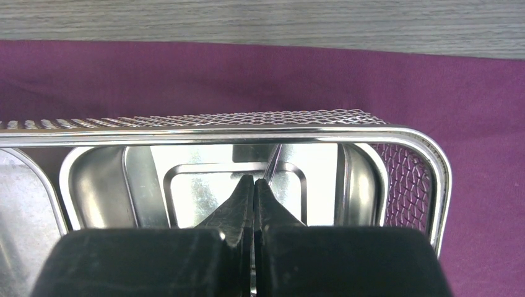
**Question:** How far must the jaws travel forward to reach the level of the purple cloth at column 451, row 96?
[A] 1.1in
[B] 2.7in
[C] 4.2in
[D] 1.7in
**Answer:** D

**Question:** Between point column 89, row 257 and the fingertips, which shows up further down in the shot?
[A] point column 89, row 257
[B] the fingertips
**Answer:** A

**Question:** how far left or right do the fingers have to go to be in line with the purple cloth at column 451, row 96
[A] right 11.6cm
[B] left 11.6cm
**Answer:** A

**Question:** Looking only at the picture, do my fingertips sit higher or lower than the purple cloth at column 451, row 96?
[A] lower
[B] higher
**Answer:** A

